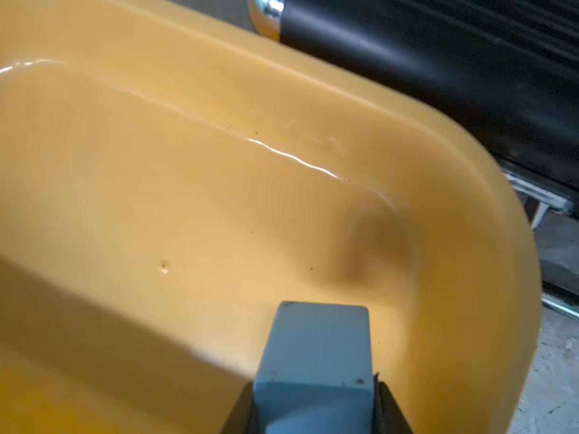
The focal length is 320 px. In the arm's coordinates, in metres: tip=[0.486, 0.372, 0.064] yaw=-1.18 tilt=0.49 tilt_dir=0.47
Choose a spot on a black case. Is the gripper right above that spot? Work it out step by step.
Black case: at (539, 56)
Where the gripper would land: (312, 400)
Offset right in the image ≈ 0.056 m
Offset up in the image ≈ 0.086 m
Image right, in the arm's axes = (cos(yaw), sin(yaw)) = (cos(-1.18), sin(-1.18)) = (0.381, -0.925)
Image up, in the arm's axes = (-sin(yaw), cos(yaw)) = (0.925, 0.381)
Move = offset right · image right + offset up · image up = 0.056 · (0.381, -0.925) + 0.086 · (0.925, 0.381) = (0.101, -0.019) m
New position = tip + move = (0.486, 0.372) + (0.101, -0.019) = (0.587, 0.353) m
Length of the move = √(0.101² + (-0.019)²) = 0.103 m
Lined up (within 0.02 m)? 0.103 ≥ 0.02, so no
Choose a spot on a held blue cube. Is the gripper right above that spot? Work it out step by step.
Held blue cube: at (316, 355)
Where the gripper would land: (312, 400)
Offset right in the image ≈ 0.002 m
Offset up in the image ≈ 0.015 m
Image right, in the arm's axes = (cos(yaw), sin(yaw)) = (cos(-1.18), sin(-1.18)) = (0.381, -0.925)
Image up, in the arm's axes = (-sin(yaw), cos(yaw)) = (0.925, 0.381)
Move = offset right · image right + offset up · image up = 0.002 · (0.381, -0.925) + 0.015 · (0.925, 0.381) = (0.015, 0.004) m
New position = tip + move = (0.486, 0.372) + (0.015, 0.004) = (0.501, 0.376) m
Length of the move = √(0.015² + 0.004²) = 0.016 m
Lined up (within 0.02 m)? 0.016 < 0.02, so yes
